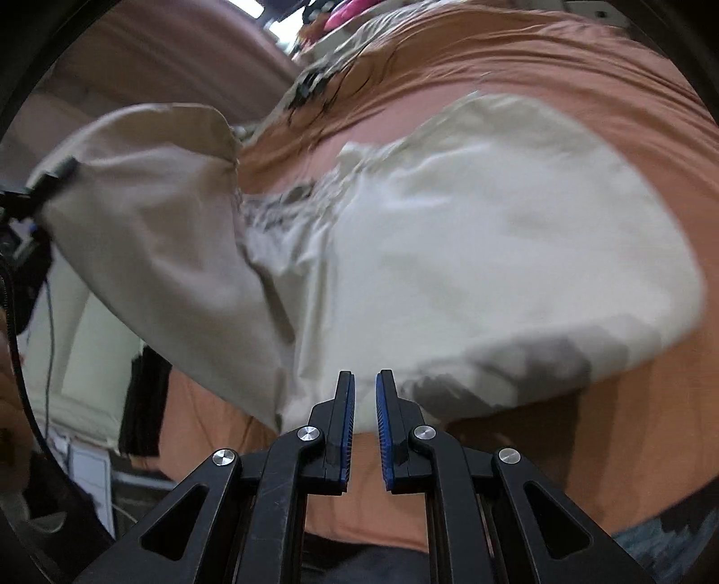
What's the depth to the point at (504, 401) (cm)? I'd say 13.9 cm.
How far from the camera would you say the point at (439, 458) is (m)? It's about 0.063 m away.
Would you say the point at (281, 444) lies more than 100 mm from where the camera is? No.
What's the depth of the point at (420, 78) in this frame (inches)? About 16.0 in from the camera.
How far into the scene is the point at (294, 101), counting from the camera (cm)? I'd say 67.0 cm.
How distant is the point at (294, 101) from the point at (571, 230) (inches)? My estimate is 34.1 in.
